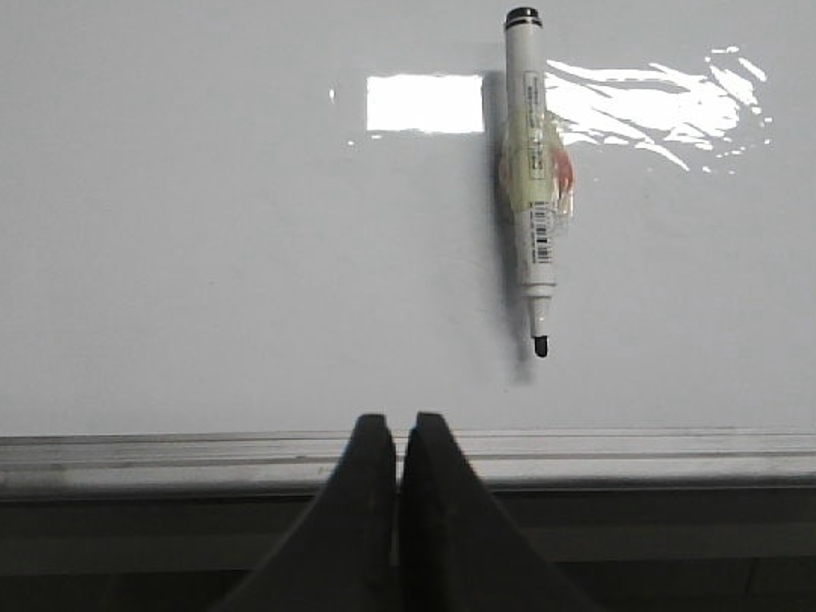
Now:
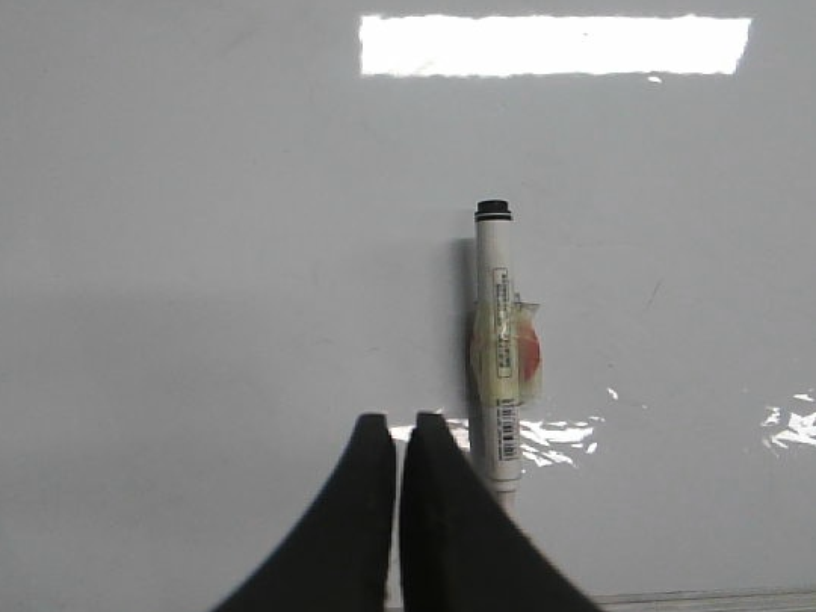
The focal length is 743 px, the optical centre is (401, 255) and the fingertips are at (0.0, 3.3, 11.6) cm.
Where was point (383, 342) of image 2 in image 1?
[406, 163]
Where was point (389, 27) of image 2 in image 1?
out of view
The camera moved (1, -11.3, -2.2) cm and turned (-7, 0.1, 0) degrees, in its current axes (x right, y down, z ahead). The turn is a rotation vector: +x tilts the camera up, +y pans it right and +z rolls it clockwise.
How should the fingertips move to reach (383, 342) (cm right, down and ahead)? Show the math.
In image 1: (406, 163)
Lens distortion: small
With the camera's turn undone = (406, 163) rotated by (7, -0.1, 0) degrees = (405, 69)
Parallax in y = 69 - 342 = -273 px
Pixels from centre = 69 - 255 = -186 px
Depth = (focal length * move down - pixels from centre * move ahead) / parallax = (743 * (-11.3) - (-186) * (-2.2)) / (-273) = (-8395.9 - 409.2) / (-273) = -8805.1 / (-273) = 32.3 cm
Right of the camera = (x - centre x) * depth / focal length = (383 - 401) * 32.3 / 743 = -0.8 cm
Down from the camera = (y - centre y) * depth / focal length = (342 - 255) * 32.3 / 743 = 3.8 cm
Offset = (right, down, depth) - fingertips = (-0.8, 3.8, 32.3) - (0.0, 3.3, 11.6) = (-0.8, 0.5, 20.7) cm
Would closing now pinch that exact spot? no
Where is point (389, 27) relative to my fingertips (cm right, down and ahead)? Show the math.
In image 1: out of view, so can't triangulate
Estimated depth ≈ 34.1 cm
Right of the camera = (x - centre x) * depth / focal length = (389 - 401) * 34.1 / 743 = -0.6 cm
Down from the camera = (y - centre y) * depth / focal length = (27 - 255) * 34.1 / 743 = -10.5 cm
Offset = (right, down, depth) - fingertips = (-0.6, -10.5, 34.1) - (0.0, 3.3, 11.6) = (-0.6, -13.8, 22.5) cm
Would closing now pinch that exact spot? no
